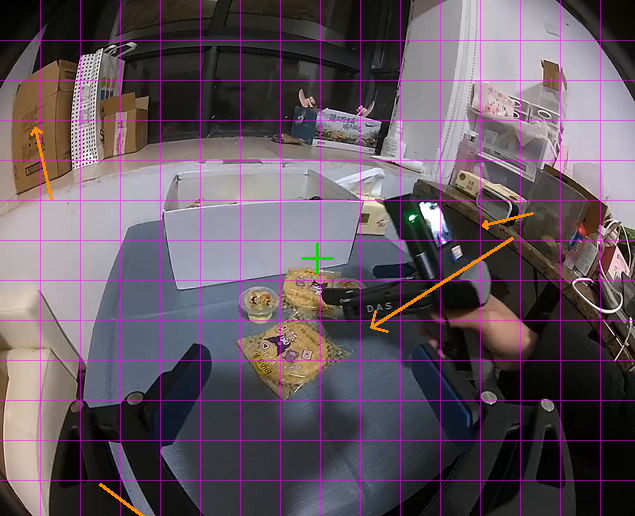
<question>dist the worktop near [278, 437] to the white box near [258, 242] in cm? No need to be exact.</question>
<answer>24 centimeters</answer>
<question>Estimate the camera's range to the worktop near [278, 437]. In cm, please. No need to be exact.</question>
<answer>18 centimeters</answer>
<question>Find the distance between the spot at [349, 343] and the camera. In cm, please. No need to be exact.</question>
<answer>29 centimeters</answer>
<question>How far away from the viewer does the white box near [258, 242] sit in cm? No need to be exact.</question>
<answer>32 centimeters</answer>
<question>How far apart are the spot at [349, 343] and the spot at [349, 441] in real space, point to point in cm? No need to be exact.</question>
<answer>12 centimeters</answer>
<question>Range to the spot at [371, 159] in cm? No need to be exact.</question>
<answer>76 centimeters</answer>
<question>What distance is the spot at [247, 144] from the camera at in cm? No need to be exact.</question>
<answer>70 centimeters</answer>
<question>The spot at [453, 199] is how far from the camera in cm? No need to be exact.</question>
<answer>61 centimeters</answer>
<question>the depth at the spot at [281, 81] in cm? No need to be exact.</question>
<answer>82 centimeters</answer>
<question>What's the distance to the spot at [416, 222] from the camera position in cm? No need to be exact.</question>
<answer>18 centimeters</answer>
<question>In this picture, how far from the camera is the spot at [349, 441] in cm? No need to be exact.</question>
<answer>19 centimeters</answer>
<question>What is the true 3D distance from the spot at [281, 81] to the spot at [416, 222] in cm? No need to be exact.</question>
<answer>105 centimeters</answer>
